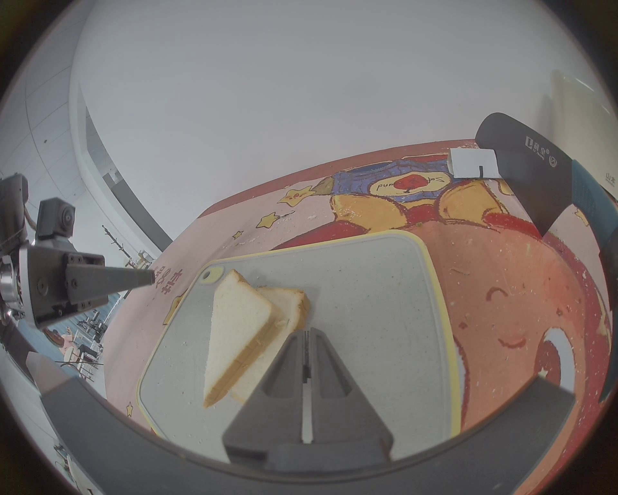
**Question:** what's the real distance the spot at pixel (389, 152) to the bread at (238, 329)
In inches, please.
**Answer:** 13.7 in

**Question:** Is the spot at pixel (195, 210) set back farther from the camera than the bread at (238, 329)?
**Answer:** Yes

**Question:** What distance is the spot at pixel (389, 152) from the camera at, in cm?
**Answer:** 27.0 cm

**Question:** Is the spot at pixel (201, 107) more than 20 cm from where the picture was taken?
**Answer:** Yes

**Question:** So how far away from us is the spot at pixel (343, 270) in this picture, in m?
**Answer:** 0.119 m

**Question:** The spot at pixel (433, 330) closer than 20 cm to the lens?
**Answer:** Yes

